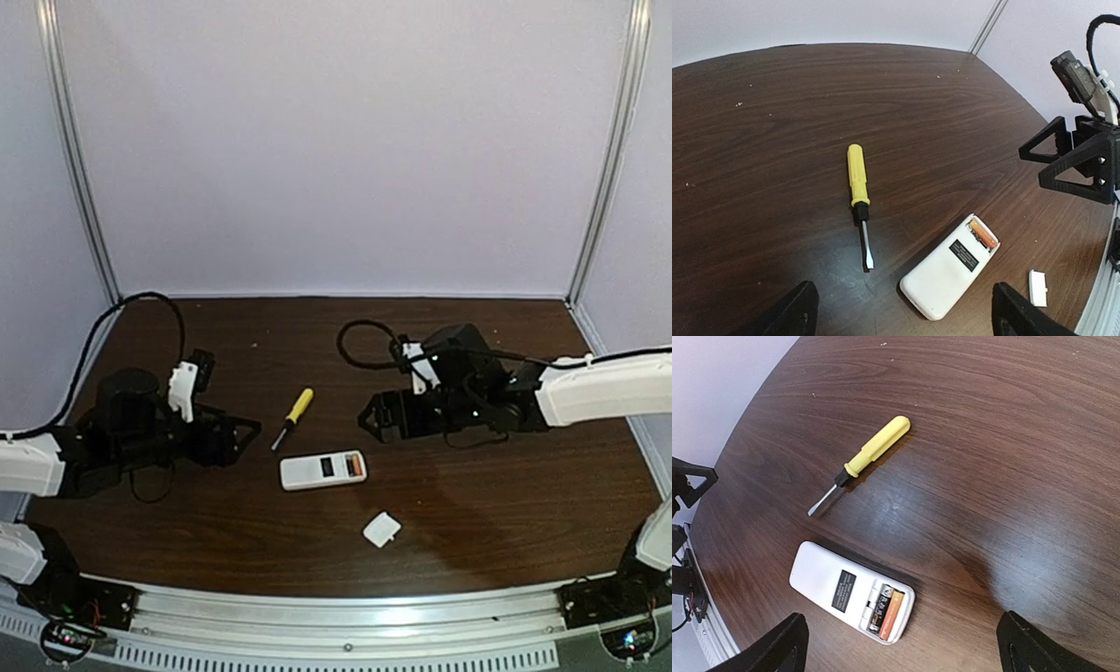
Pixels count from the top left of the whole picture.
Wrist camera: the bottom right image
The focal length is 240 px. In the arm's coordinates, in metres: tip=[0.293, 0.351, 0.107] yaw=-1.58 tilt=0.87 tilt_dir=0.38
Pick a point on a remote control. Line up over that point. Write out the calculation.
Remote control: pixel (840, 588)
Where the gripper would land: (952, 609)
Gap right in the picture ~ -0.094 m
Gap up in the picture ~ 0.019 m
Picture right, in the arm's axes = (cos(yaw), sin(yaw)) = (cos(-1.58), sin(-1.58)) = (-0.009, -1.000)
Picture up, in the arm's axes = (-sin(yaw), cos(yaw)) = (1.000, -0.009)
Move = gap right * picture right + gap up * picture up = -0.094 * (-0.009, -1.000) + 0.019 * (1.000, -0.009) = (0.020, 0.094) m
Target = tip + move = (0.293, 0.351) + (0.020, 0.094) = (0.313, 0.445) m
Length of the move = sqrt(0.020**2 + 0.094**2) = 0.096 m
Lined up to begin with (within 0.02 m)? 0.096 >= 0.02, so no
